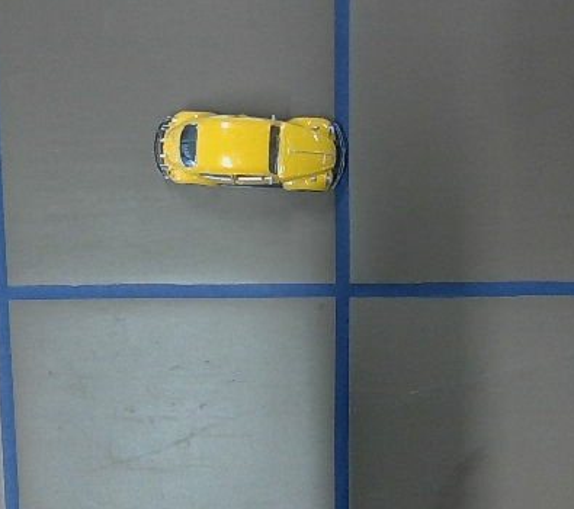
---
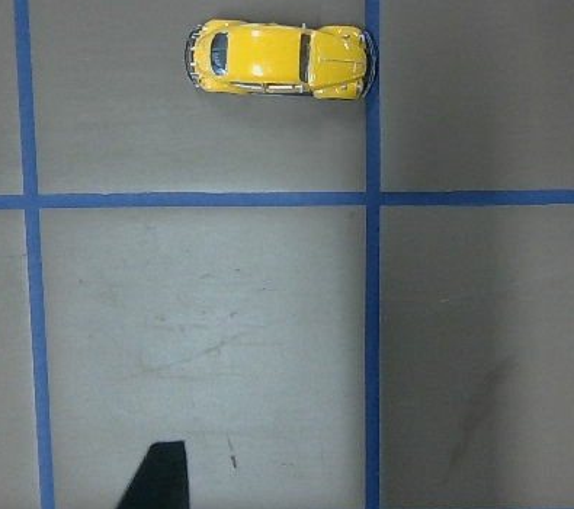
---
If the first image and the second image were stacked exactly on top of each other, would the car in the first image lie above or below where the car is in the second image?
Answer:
below
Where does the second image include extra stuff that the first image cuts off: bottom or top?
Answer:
bottom
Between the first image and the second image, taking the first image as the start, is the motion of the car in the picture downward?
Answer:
no
